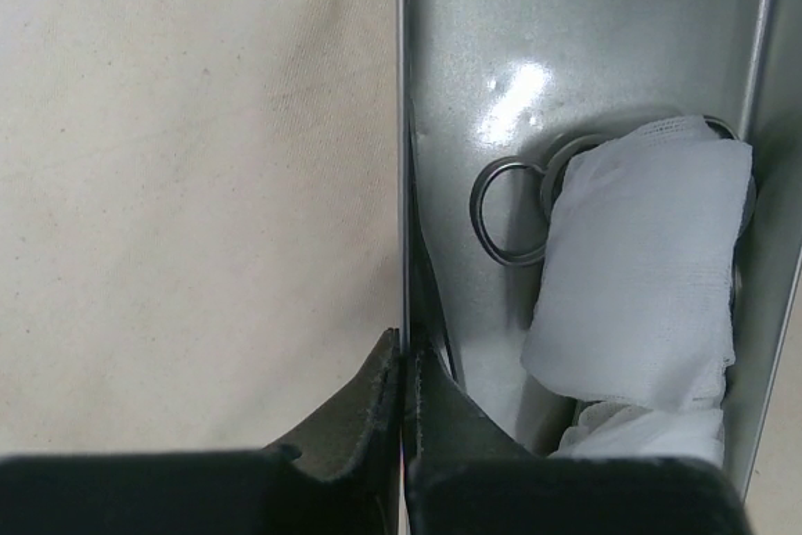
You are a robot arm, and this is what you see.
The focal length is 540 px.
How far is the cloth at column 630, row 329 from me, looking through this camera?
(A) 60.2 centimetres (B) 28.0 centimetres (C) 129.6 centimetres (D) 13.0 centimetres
(D)
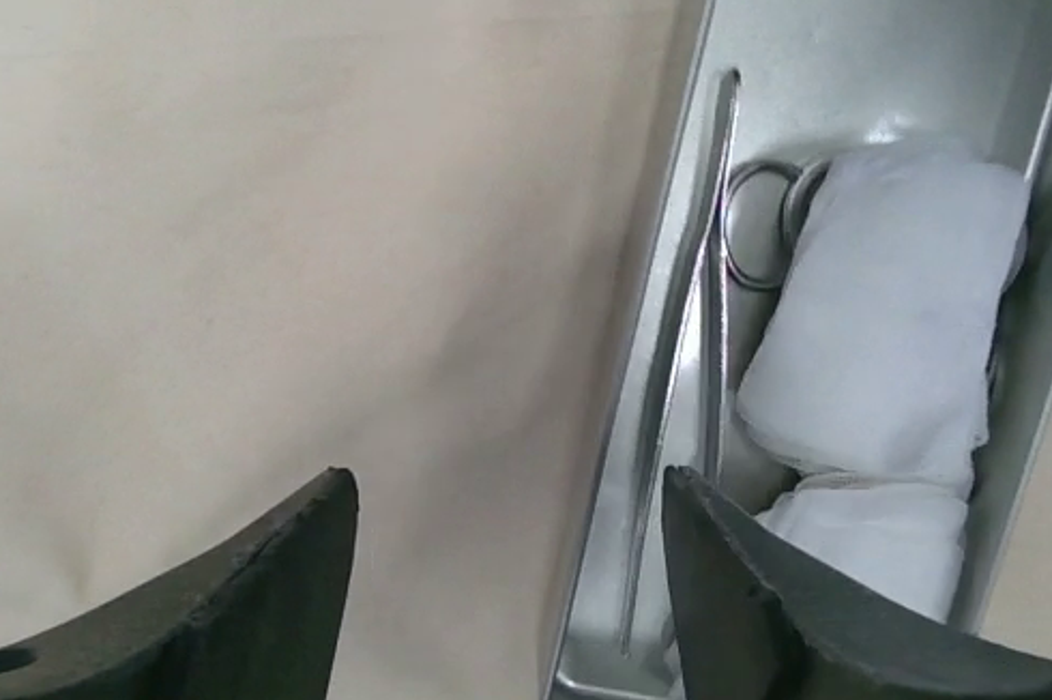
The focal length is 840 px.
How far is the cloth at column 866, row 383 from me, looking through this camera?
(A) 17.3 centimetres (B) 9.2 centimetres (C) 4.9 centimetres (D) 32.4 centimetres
(A)
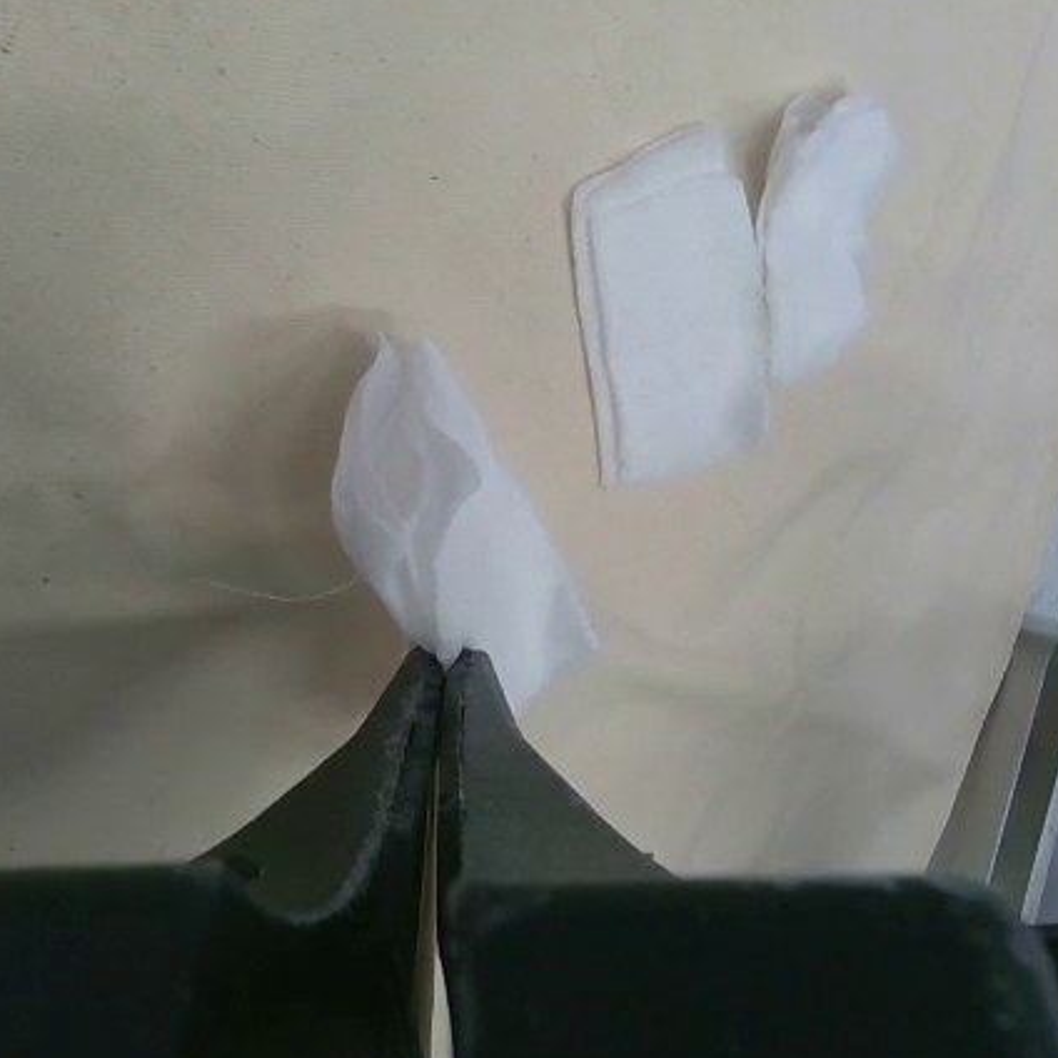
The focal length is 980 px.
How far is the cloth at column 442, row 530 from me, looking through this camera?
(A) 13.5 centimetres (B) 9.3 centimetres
(A)
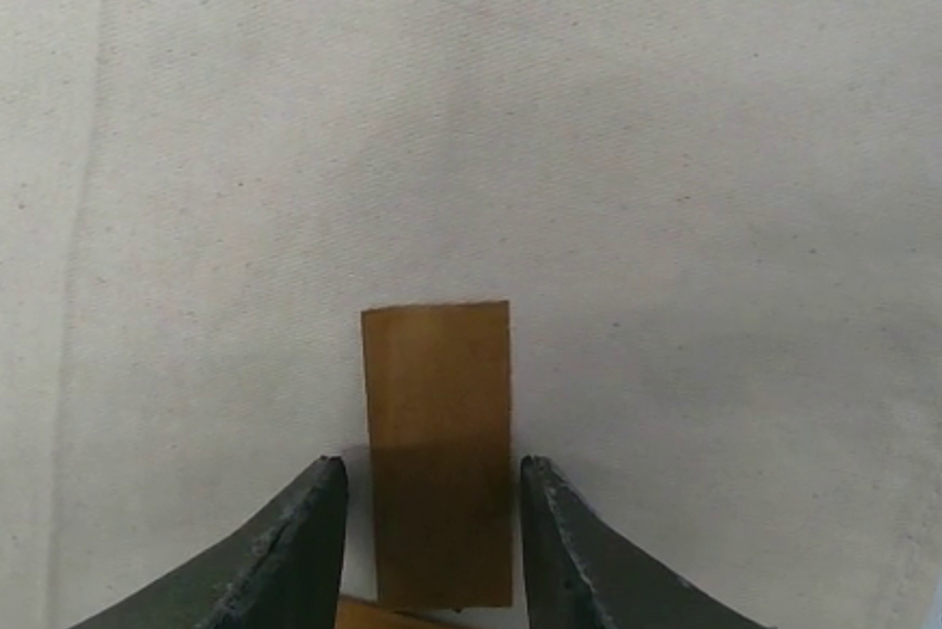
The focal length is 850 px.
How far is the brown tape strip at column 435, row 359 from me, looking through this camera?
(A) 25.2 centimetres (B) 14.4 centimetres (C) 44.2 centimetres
(B)
